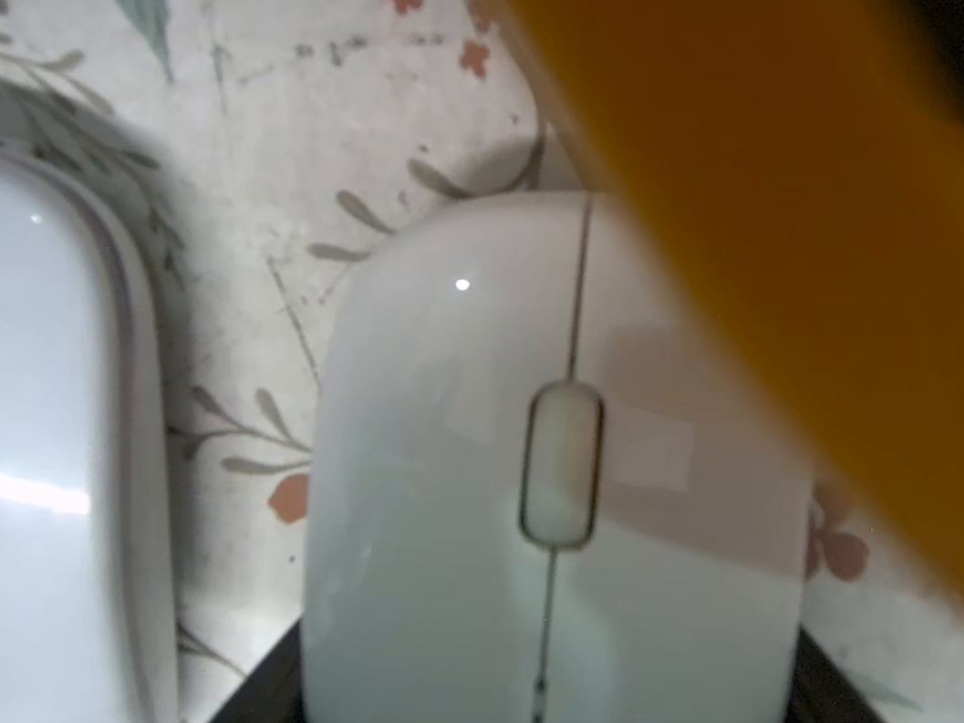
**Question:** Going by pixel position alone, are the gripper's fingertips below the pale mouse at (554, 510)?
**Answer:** Yes.

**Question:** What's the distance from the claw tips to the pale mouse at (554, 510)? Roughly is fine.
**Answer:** 4 cm, roughly.

